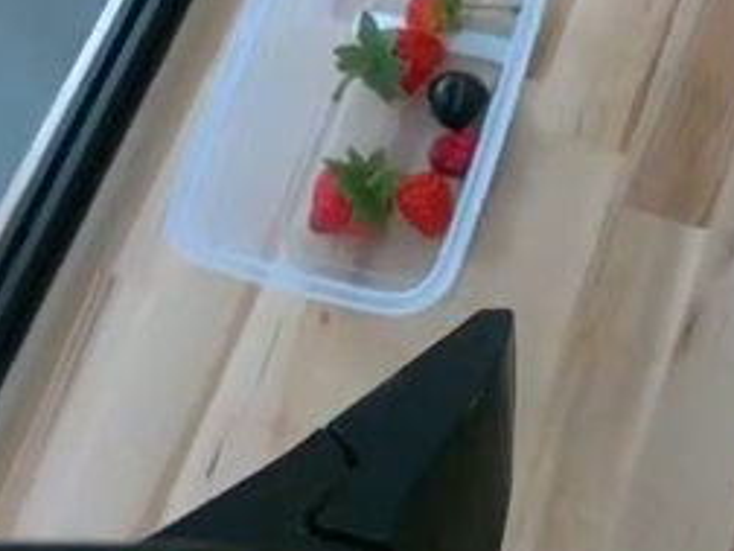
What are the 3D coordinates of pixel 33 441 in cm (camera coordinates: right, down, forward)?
(-13.5, 6.8, 44.7)

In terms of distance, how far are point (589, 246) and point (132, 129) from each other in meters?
0.226

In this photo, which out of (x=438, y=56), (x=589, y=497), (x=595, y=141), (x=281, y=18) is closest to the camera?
(x=589, y=497)

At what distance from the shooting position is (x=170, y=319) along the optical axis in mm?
444

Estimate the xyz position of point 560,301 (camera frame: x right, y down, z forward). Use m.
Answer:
(0.081, 0.011, 0.388)

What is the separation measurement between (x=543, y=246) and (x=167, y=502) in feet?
0.606

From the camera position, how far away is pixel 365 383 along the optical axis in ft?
1.335

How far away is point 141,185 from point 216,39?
0.079 m

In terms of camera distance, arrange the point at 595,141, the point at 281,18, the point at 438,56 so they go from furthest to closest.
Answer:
the point at 281,18, the point at 438,56, the point at 595,141

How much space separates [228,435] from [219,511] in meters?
0.358

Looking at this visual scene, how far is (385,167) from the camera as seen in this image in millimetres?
426

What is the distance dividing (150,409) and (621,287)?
20.5cm

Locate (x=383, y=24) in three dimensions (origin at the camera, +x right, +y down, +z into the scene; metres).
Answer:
(0.008, -0.119, 0.451)

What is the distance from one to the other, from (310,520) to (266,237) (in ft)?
1.243

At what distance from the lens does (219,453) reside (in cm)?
41.9

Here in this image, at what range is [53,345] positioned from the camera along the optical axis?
18.03 inches

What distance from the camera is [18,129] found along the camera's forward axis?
64.77 inches

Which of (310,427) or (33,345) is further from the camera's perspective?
(33,345)

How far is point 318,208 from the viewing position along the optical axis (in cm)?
42.9

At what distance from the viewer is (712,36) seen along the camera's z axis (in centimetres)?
39.7

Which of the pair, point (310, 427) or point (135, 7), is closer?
point (310, 427)

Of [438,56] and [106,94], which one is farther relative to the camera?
[106,94]

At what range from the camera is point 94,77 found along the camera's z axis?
477mm
